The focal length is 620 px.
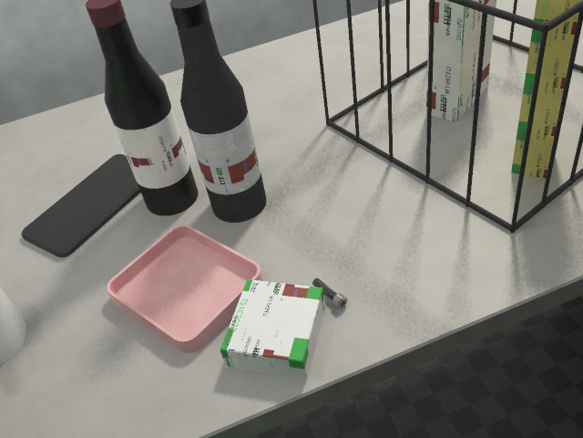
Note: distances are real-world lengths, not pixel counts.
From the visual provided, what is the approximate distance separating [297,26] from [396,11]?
178 mm

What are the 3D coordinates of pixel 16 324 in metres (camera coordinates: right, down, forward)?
(-0.252, 0.096, 0.565)

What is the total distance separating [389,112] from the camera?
2.114 feet

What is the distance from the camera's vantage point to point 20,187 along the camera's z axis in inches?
29.44

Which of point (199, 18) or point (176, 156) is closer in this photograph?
point (199, 18)

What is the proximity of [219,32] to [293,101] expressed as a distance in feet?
0.889

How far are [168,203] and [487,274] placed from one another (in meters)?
0.334

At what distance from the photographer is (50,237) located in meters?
0.662

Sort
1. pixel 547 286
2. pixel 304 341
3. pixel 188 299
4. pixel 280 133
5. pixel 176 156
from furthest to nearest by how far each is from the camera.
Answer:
pixel 280 133 > pixel 176 156 > pixel 188 299 > pixel 547 286 > pixel 304 341

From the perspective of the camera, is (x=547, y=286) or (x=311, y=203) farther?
(x=311, y=203)

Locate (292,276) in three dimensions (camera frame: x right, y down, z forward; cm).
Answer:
(0.1, 5.4, 58.8)

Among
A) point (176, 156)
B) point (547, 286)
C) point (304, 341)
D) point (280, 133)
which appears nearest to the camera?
point (304, 341)

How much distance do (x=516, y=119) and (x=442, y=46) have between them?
12.9 cm

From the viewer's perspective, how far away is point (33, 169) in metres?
0.772

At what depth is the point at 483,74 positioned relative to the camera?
743 millimetres

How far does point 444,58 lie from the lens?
0.681 meters

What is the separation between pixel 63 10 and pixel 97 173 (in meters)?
0.308

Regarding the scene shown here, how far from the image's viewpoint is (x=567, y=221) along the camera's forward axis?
593 millimetres

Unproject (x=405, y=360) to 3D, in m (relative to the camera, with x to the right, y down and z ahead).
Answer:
(0.096, 0.119, 0.521)

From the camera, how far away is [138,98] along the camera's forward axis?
0.577 m

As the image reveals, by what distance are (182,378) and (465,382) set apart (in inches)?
38.78

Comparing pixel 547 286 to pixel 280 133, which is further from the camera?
pixel 280 133

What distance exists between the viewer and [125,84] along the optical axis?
0.570m
